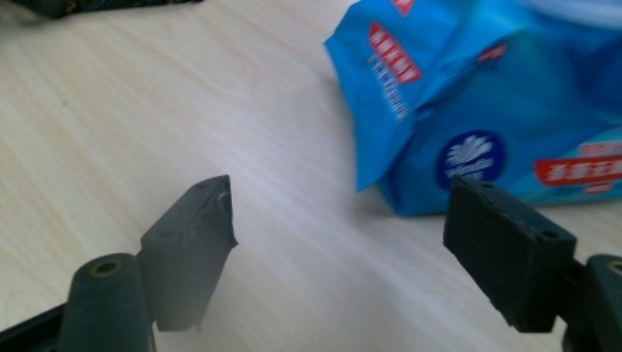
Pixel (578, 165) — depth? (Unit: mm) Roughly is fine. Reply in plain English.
Pixel (578, 165) sits about 145 mm away.
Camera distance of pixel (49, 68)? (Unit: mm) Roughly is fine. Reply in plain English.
Estimated at 237 mm.
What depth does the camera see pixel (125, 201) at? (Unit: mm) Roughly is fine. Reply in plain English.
I'd say 182 mm.
